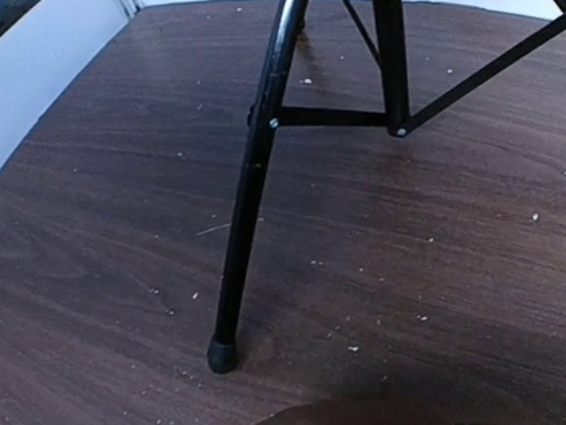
### The point at (x=294, y=237) is how far from the camera? In centimetres, please.
33 cm

### Less than 40 cm from the camera: is that where the point at (x=255, y=204) is?
yes

### How far back from the lens is the point at (x=550, y=172)? In centimetres, please.
31 cm

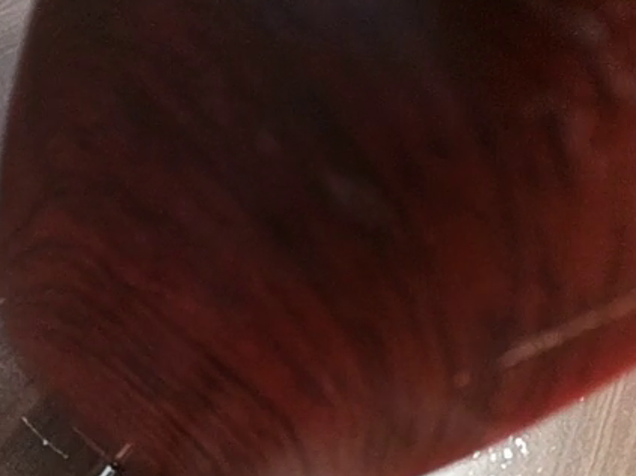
### The point at (x=623, y=415) is how far from the camera? In centimetres, please.
22 cm

### Less than 20 cm from the camera: is that where the point at (x=32, y=436) is?
yes

### How far back from the lens is the point at (x=119, y=463)? In centimetres, please.
14 cm

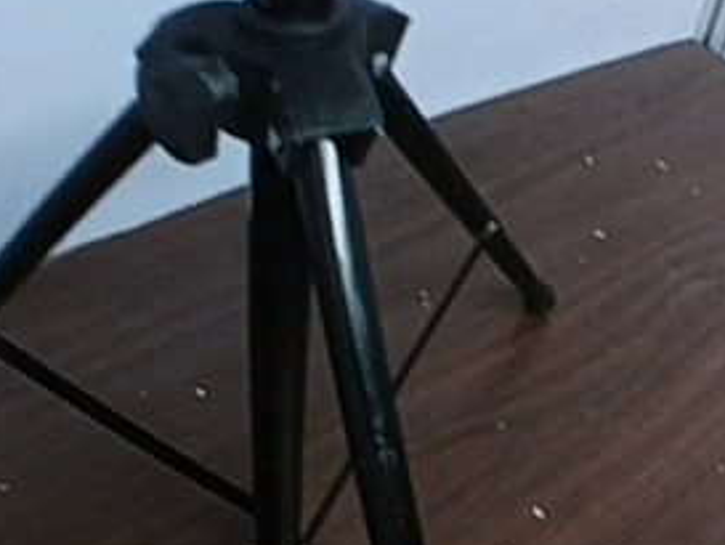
### The point at (x=569, y=6) is how far from the camera? In centimetres, please.
69 cm

### Less than 100 cm from the camera: is that where the point at (x=551, y=57) is?
yes

### How far back from the lens is the point at (x=9, y=89)? In centimetres, please.
44 cm

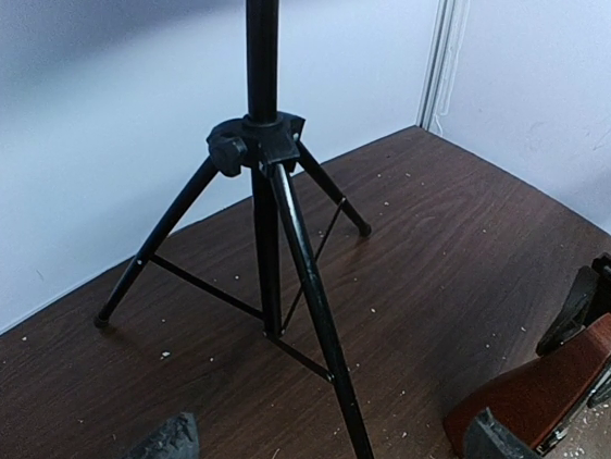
### The point at (x=510, y=195) is how far from the camera? In centimetres, please.
65 cm

### Less than 70 cm from the camera: is that where the point at (x=443, y=422) is?
yes

### How far back from the lens is the point at (x=568, y=143)? In centimetres, please.
62 cm

